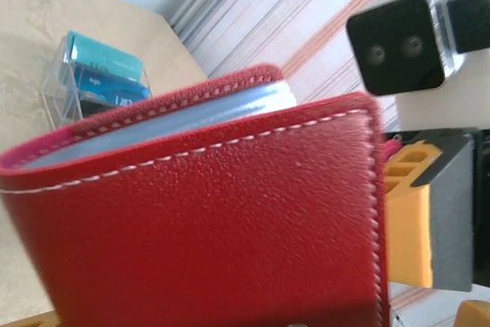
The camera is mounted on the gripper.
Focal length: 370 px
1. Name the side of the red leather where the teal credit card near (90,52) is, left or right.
left
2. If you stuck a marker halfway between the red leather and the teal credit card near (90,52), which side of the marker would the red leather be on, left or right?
right
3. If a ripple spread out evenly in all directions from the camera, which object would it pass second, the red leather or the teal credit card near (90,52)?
the teal credit card
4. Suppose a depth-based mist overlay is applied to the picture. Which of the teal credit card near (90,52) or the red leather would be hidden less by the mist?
the red leather
